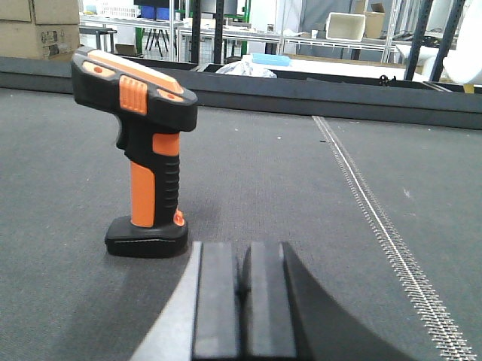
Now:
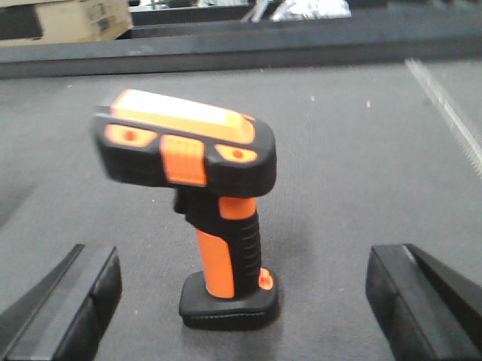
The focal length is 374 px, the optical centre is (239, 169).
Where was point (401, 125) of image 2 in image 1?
[300, 152]
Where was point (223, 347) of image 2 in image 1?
[138, 267]
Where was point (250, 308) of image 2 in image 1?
[164, 236]
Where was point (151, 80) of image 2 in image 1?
hidden
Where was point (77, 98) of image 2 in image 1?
[20, 105]
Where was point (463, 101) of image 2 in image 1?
[348, 144]
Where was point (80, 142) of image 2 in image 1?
[20, 135]
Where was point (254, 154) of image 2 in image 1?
[182, 99]
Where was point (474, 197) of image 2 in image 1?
[342, 196]
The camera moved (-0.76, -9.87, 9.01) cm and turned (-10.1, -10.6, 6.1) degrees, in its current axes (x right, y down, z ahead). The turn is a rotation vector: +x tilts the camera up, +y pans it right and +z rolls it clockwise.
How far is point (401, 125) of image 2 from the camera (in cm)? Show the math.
In image 1: (300, 152)
Lens distortion: small
Without the rotation = (300, 152) rotated by (10.1, 10.6, -6.1) degrees = (371, 71)
Parallax in y = 71 - 125 = -54 px
Pixels from centre = 71 - 169 = -98 px
Depth = (focal length · move down - pixels from centre · move ahead) / parallax = (374 · (-9.87) - (-98) · 9.01) / (-54) = (-3691.38 - (-882.98)) / (-54) = -2808.4 / (-54) = 52.0 cm
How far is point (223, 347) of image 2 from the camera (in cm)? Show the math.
In image 1: (138, 267)
Lens distortion: small
Without the rotation = (138, 267) rotated by (10.1, 10.6, -6.1) degrees = (218, 203)
Parallax in y = 203 - 347 = -144 px
Pixels from centre = 203 - 169 = 34 px
Depth = (focal length · move down - pixels from centre · move ahead) / parallax = (374 · (-9.87) - 34 · 9.01) / (-144) = (-3691.38 - 306.34) / (-144) = -3997.72 / (-144) = 27.8 cm
